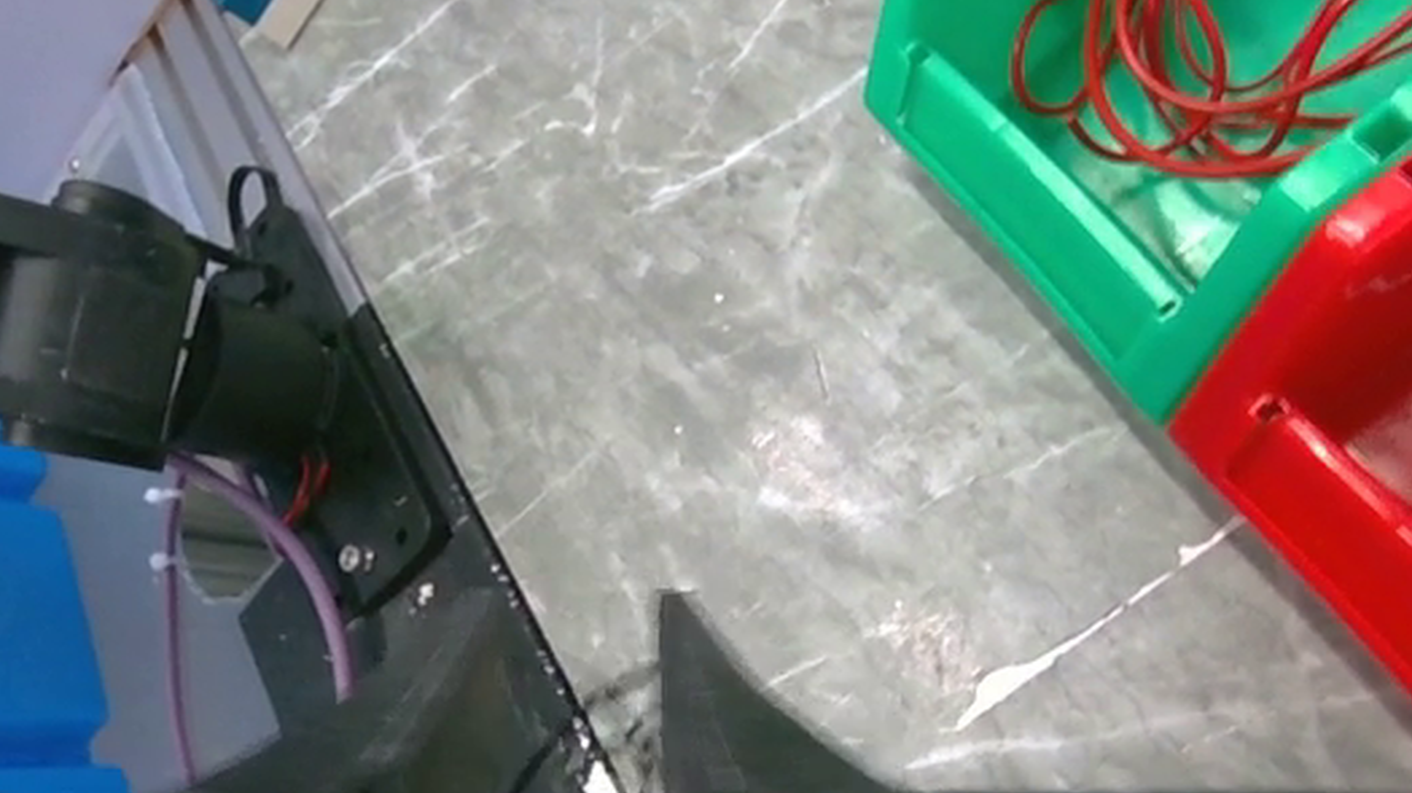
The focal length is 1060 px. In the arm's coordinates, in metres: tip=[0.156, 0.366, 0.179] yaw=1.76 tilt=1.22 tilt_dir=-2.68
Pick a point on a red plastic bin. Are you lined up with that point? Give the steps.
Red plastic bin: pixel (1367, 307)
Going straight down, the gripper lands at: (973, 680)
Gap right in the picture ≈ 0.097 m
Gap up in the picture ≈ 0.059 m
Picture right, in the arm's axes = (cos(yaw), sin(yaw)) = (cos(1.76), sin(1.76)) = (-0.188, 0.982)
Picture up, in the arm's axes = (-sin(yaw), cos(yaw)) = (-0.982, -0.188)
Move = gap right × picture right + gap up × picture up = 0.097 × (-0.188, 0.982) + 0.059 × (-0.982, -0.188) = (-0.076, 0.084) m
Goal = tip + move = (0.156, 0.366) + (-0.076, 0.084) = (0.080, 0.450) m
Distance to move = √((-0.076)² + 0.084²) = 0.113 m
Lined up (within 0.02 m)? 0.113 ≥ 0.02, so no
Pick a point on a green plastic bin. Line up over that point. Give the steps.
Green plastic bin: pixel (1152, 262)
Going straight down, the gripper lands at: (973, 680)
Gap right in the picture ≈ 0.061 m
Gap up in the picture ≈ 0.083 m
Picture right, in the arm's axes = (cos(yaw), sin(yaw)) = (cos(1.76), sin(1.76)) = (-0.188, 0.982)
Picture up, in the arm's axes = (-sin(yaw), cos(yaw)) = (-0.982, -0.188)
Move = gap right × picture right + gap up × picture up = 0.061 × (-0.188, 0.982) + 0.083 × (-0.982, -0.188) = (-0.093, 0.044) m
Goal = tip + move = (0.156, 0.366) + (-0.093, 0.044) = (0.063, 0.410) m
Distance to move = √((-0.093)² + 0.044²) = 0.103 m
Lined up before moving (within 0.02 m)? 0.103 ≥ 0.02, so no
